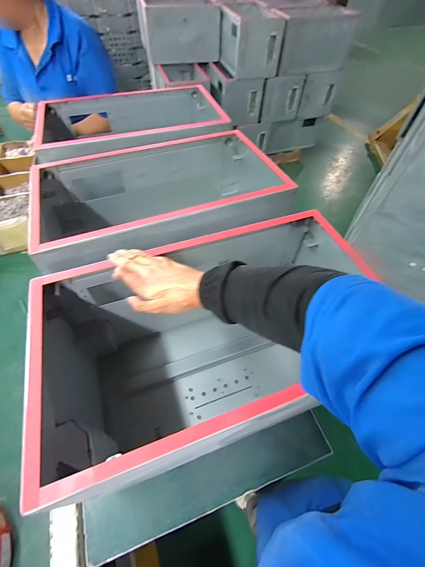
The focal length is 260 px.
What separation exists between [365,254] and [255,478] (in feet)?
3.302

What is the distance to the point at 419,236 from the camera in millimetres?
996

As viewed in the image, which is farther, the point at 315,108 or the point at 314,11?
the point at 315,108

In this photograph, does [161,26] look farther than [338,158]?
No

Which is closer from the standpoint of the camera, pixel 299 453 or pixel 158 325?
pixel 299 453

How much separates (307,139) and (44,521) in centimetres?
264.7

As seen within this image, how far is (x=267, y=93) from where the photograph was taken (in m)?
1.834

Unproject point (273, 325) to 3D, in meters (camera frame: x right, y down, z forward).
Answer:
(0.074, 0.051, 0.322)

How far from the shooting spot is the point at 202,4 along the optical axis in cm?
160.9

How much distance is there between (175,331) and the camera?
0.678m

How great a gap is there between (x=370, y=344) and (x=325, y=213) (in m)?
2.364

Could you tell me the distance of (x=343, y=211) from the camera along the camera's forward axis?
2.175 metres

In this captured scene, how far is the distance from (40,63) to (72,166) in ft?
1.530

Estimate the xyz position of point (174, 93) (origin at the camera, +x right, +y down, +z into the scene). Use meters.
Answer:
(-0.130, -0.645, 0.896)

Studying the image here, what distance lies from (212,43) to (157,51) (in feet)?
1.229

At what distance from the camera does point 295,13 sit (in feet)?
5.008

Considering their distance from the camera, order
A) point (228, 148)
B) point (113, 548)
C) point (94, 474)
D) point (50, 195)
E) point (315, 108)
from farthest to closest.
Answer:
point (315, 108), point (228, 148), point (50, 195), point (113, 548), point (94, 474)

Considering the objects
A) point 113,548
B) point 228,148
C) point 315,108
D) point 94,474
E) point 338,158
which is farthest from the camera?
point 338,158

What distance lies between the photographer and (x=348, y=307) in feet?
0.785

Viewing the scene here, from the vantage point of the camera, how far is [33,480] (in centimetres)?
27.8

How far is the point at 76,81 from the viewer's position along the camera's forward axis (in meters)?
0.840

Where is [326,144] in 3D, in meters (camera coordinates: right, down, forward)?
(1.019, -1.242, 2.342)

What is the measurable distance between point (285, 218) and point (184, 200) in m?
0.387
